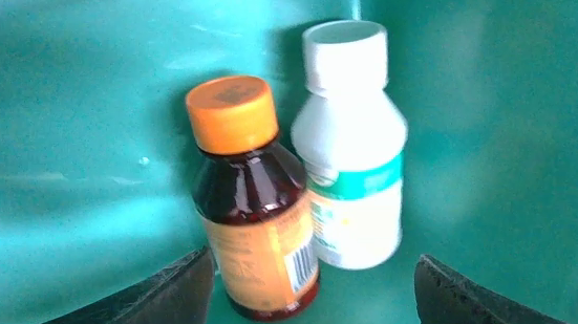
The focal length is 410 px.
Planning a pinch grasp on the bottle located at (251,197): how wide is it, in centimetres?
about 3.9cm
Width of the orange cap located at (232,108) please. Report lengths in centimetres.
about 2.6cm
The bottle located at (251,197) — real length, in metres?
about 0.097m
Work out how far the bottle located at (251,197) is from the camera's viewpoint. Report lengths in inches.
about 5.5in
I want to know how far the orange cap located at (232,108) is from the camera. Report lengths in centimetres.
about 12.5cm
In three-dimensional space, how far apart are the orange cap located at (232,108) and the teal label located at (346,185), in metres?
about 0.053m
